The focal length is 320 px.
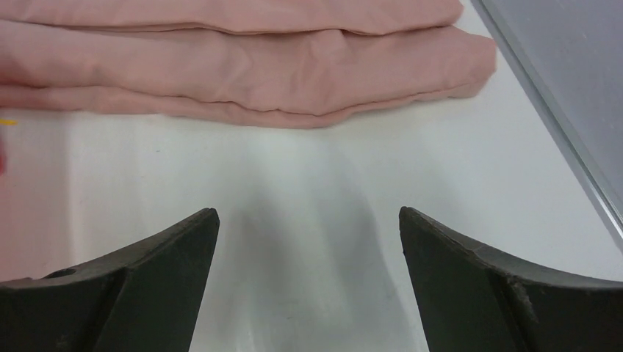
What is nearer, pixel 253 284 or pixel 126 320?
pixel 126 320

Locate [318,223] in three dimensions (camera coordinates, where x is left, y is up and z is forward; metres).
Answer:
(-0.005, -0.026, 0.180)

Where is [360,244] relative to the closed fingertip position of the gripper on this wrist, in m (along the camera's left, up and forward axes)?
(-0.030, -0.021, 0.029)

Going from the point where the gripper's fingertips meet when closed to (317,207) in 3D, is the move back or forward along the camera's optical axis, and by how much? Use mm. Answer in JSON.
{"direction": "forward", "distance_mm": 34}

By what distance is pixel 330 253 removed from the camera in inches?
6.88

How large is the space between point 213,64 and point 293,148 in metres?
0.070

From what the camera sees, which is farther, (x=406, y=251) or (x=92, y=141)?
(x=92, y=141)

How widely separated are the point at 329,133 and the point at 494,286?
144 millimetres

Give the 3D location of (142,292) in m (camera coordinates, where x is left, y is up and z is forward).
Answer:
(0.044, -0.031, 0.083)

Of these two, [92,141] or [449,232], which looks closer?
[449,232]

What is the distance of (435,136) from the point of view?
21.3 cm

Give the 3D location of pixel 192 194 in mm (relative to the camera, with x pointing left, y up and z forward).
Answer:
(65, -10, 177)

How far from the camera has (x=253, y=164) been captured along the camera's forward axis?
0.617ft

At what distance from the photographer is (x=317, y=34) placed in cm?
21.0

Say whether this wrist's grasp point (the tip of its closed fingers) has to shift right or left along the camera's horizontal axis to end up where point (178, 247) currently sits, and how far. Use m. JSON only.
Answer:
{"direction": "left", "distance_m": 0.042}

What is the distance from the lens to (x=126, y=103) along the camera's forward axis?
0.601ft

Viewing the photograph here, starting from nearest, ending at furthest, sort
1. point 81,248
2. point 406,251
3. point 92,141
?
1. point 406,251
2. point 81,248
3. point 92,141

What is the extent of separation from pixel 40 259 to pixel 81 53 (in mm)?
112

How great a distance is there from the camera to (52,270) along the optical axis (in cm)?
15.3

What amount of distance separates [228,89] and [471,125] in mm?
165

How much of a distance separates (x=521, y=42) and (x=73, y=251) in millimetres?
391

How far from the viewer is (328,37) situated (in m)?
0.208

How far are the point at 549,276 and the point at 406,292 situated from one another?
11.1 cm

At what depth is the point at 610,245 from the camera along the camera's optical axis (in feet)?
0.658

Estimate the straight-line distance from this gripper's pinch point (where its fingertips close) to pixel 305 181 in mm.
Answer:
41

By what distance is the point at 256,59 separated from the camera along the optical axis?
20.3 centimetres

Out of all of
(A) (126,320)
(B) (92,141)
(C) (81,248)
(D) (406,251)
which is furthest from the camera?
(B) (92,141)
